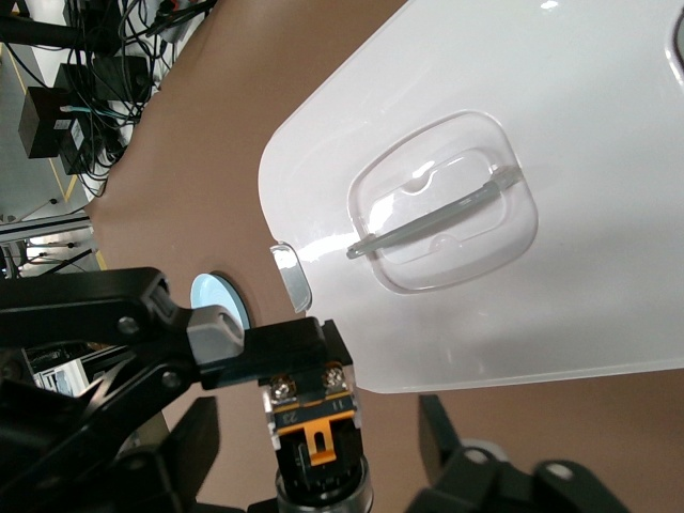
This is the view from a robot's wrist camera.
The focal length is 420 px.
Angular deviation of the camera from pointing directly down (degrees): 46°
